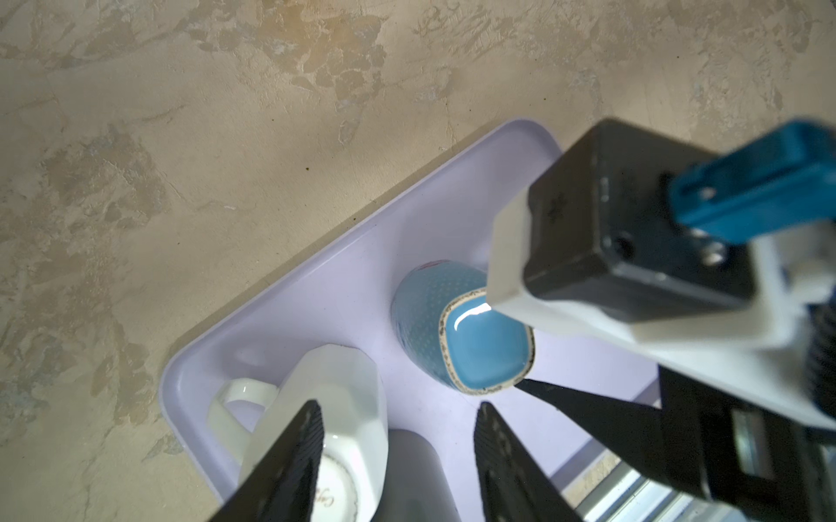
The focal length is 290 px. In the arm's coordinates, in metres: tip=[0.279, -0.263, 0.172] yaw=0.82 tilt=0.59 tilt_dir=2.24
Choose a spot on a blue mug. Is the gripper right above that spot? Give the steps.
Blue mug: pixel (442, 329)
Where the gripper would land: (385, 340)
Gap right in the image: about 0.025 m
Gap up in the image: about 0.020 m
Image right, in the arm's axes = (cos(yaw), sin(yaw)) = (cos(0.82), sin(0.82)) = (0.682, 0.731)
Image up, in the arm's axes = (-sin(yaw), cos(yaw)) = (-0.731, 0.682)
Move = gap right * image right + gap up * image up = 0.025 * (0.682, 0.731) + 0.020 * (-0.731, 0.682) = (0.002, 0.032) m
Goal = tip + move = (0.279, -0.263) + (0.002, 0.032) = (0.281, -0.231) m
Distance to move = sqrt(0.002^2 + 0.032^2) = 0.032 m
Lined up (within 0.02 m)? 0.032 >= 0.02, so no
